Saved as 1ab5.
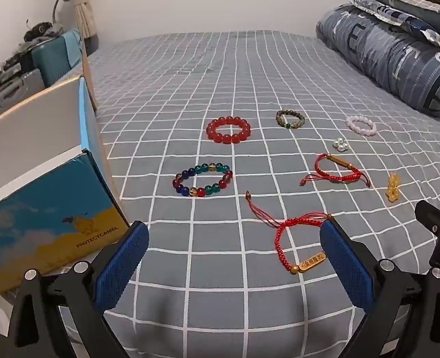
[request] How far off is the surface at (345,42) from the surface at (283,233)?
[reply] 39.1 in
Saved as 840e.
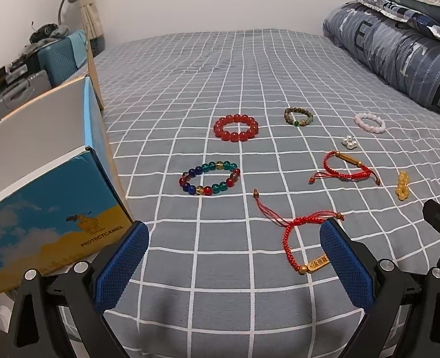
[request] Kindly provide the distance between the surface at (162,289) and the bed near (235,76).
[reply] 22.7 in
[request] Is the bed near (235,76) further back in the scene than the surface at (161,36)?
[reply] no
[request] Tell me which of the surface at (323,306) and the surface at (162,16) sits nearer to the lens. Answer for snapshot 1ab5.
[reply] the surface at (323,306)
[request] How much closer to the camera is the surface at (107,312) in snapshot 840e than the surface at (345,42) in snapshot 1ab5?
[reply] 22.0 in
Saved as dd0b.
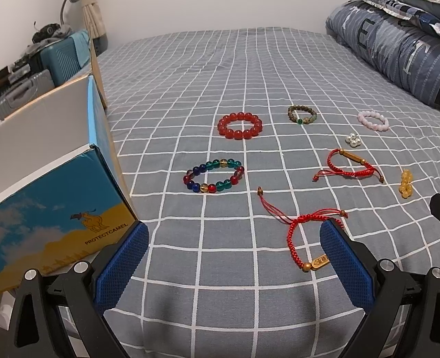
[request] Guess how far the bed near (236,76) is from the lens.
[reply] 21.6 in
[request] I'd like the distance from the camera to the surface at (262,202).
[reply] 8.7 in
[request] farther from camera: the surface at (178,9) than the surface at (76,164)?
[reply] yes
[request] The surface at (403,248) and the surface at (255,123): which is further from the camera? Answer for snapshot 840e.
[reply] the surface at (255,123)
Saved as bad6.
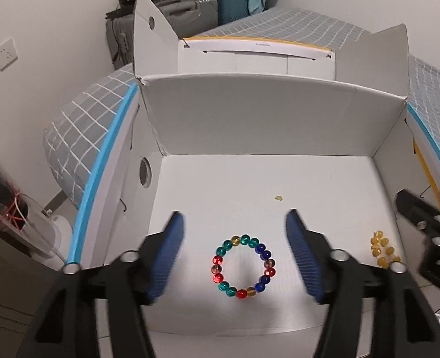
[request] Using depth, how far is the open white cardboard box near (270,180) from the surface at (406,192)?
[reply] 6.6 in
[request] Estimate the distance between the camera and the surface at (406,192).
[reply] 4.1 in
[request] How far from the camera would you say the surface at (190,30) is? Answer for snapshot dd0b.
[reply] 39.7 in
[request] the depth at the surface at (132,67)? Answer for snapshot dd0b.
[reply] 30.2 in
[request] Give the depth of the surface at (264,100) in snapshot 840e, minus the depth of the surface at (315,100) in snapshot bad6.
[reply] 8.4 in
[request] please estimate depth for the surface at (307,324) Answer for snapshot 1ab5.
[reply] 5.2 in
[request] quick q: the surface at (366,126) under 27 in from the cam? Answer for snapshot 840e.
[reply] yes
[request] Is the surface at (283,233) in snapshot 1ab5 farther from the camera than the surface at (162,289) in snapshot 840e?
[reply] yes
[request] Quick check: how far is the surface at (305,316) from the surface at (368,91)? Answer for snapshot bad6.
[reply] 10.0 in
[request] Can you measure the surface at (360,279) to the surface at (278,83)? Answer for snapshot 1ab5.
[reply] 22.9 in
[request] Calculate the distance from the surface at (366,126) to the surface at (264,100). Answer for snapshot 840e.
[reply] 8.5 in
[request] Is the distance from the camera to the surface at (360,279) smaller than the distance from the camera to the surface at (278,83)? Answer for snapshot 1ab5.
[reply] yes
